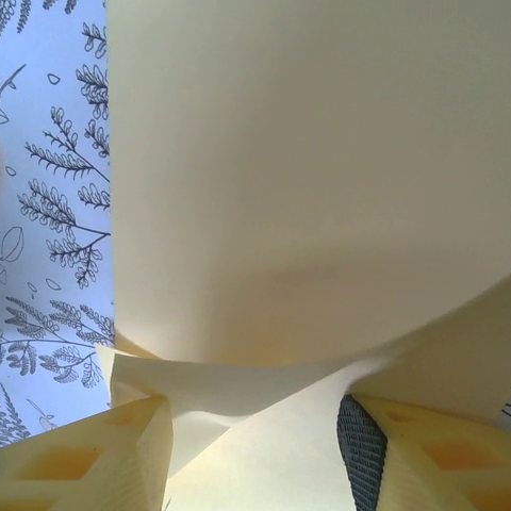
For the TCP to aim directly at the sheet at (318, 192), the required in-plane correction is 0.01 meters to the right and 0.05 meters up.
